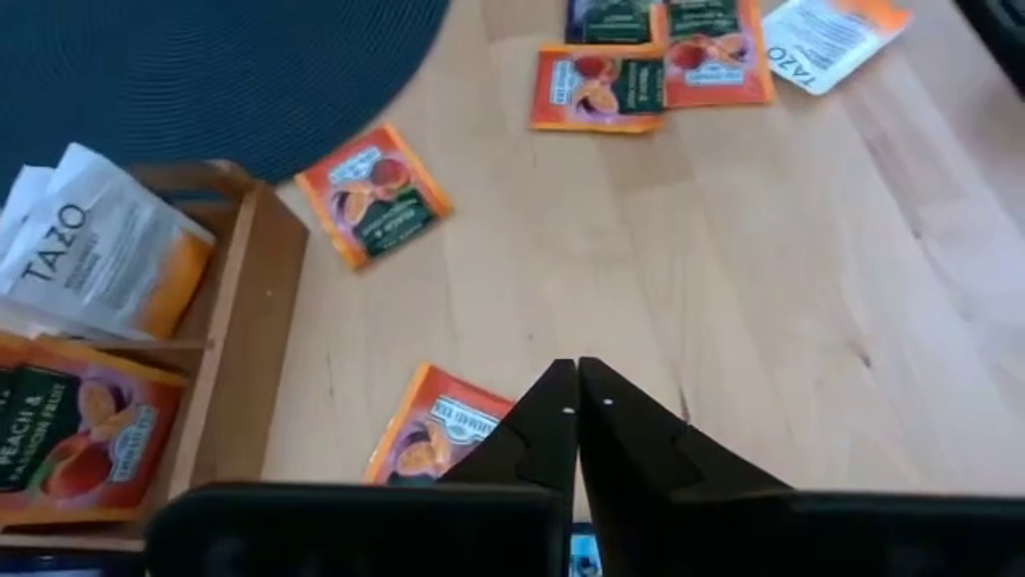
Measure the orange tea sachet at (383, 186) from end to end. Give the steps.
Actual span ≈ 6.4 cm
Edge pixels: (323, 225), (421, 163)
Apparent span = √((421 − 323)² + (225 − 163)²) = 116 px
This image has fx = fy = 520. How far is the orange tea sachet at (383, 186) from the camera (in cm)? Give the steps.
Depth = focal length × actual span ÷ apparent span = 520 × 6.4 ÷ 116 = 28.7 cm
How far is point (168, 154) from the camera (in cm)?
31.5
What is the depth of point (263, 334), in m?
0.244
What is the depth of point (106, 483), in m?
0.211
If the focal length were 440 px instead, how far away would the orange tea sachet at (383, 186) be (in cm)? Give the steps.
Depth = focal length × actual span ÷ apparent span = 440 × 6.4 ÷ 116 = 24.3 cm
